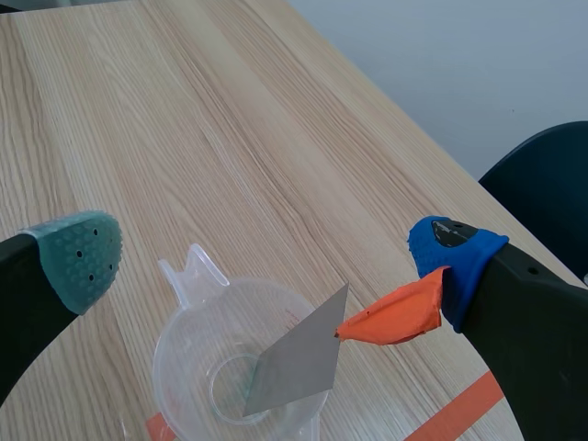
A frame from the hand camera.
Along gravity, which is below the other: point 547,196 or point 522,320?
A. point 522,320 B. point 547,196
B. point 547,196
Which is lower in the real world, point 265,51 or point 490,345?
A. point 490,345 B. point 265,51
B. point 265,51
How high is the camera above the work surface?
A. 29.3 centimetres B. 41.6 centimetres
A. 29.3 centimetres
